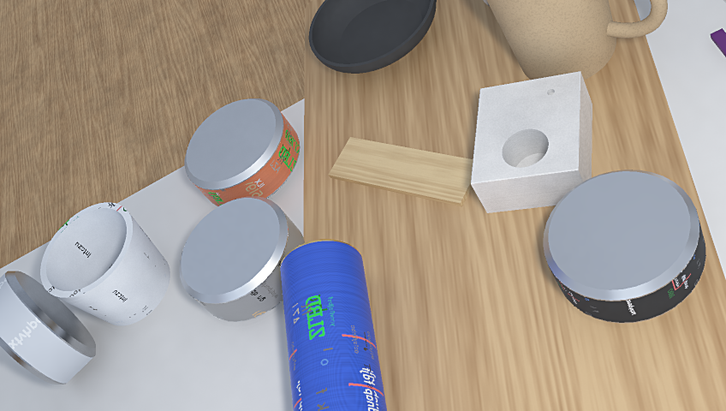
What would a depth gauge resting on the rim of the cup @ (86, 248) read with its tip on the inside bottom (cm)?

6 centimeters

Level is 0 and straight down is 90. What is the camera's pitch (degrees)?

47°

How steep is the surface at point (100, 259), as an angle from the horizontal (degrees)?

82°

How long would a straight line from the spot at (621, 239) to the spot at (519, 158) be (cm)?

11 centimeters

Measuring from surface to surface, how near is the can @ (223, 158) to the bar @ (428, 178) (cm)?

3 centimeters

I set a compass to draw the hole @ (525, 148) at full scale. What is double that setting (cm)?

3 centimeters

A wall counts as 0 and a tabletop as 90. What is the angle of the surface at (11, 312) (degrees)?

65°

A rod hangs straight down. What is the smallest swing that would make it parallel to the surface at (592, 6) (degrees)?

3°

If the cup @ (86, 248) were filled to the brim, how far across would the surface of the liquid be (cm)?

7 centimeters

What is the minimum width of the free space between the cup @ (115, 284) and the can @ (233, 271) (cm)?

3 centimeters

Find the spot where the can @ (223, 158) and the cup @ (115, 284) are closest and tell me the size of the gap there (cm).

5 centimeters

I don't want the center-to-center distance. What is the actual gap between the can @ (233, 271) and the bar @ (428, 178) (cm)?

4 centimeters

